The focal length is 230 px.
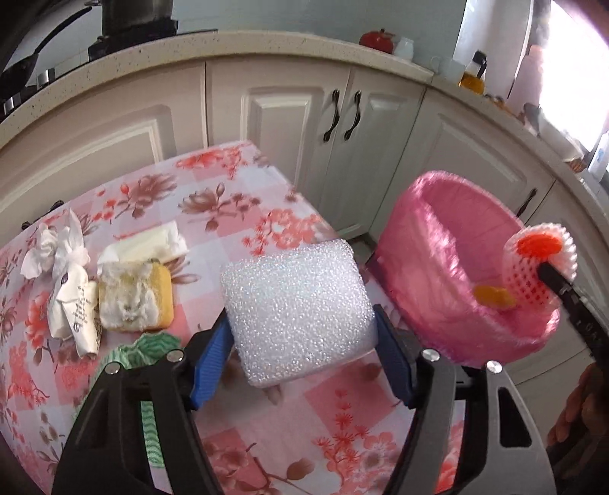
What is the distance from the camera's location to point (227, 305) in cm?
10.4

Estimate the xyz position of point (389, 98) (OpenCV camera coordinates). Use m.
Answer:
(0.225, -0.396, 0.490)

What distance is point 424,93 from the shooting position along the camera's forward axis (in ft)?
1.691

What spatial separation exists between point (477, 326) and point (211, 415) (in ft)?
0.677

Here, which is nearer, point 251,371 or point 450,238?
point 251,371

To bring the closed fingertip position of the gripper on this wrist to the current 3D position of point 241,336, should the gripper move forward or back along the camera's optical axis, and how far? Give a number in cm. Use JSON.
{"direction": "back", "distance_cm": 3.2}

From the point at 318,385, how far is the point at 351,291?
0.318 feet

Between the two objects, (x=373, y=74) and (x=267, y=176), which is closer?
(x=267, y=176)

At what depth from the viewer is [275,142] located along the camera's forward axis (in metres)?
0.445

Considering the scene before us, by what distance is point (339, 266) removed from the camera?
11.6cm

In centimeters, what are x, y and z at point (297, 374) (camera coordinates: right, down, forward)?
(-0.3, 5.5, 9.4)

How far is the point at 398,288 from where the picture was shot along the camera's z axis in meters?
0.209

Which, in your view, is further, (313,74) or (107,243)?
(313,74)

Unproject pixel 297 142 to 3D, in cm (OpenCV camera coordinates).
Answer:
(-1.3, -23.5, 47.2)

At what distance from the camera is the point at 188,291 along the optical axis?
19.2 cm

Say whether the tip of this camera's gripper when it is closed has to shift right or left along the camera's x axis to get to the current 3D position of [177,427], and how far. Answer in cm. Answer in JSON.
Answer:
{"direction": "left", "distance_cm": 3.3}

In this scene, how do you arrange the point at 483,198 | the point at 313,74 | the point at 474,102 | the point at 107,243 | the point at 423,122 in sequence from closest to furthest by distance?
the point at 107,243, the point at 483,198, the point at 313,74, the point at 474,102, the point at 423,122

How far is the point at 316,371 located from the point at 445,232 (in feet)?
0.527

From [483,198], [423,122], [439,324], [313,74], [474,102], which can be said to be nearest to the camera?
[439,324]

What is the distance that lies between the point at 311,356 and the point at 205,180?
0.279 meters

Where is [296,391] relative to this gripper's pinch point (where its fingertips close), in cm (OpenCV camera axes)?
(-0.5, 7.1, 2.3)

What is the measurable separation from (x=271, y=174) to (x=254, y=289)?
24.5 centimetres

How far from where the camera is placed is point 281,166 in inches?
19.81

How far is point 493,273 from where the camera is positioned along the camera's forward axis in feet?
0.928

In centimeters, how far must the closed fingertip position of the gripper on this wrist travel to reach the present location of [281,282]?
3.0

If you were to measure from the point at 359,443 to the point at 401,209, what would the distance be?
0.670 ft

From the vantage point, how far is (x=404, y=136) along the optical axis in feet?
2.077
